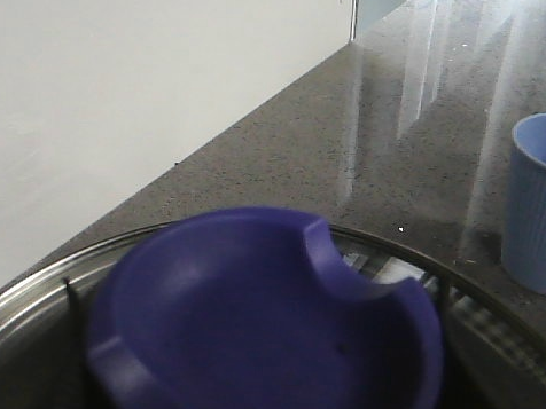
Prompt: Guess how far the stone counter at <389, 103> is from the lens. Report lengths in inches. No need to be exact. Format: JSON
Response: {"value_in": 25}

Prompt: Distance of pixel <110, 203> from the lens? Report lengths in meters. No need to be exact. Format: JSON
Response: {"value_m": 0.47}

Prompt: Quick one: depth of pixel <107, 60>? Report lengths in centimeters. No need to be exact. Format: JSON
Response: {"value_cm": 41}

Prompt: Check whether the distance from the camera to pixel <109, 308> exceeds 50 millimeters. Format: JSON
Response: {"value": true}

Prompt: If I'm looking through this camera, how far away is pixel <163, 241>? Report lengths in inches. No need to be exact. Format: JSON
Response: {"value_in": 4}

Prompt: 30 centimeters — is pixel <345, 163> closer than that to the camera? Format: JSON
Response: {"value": false}

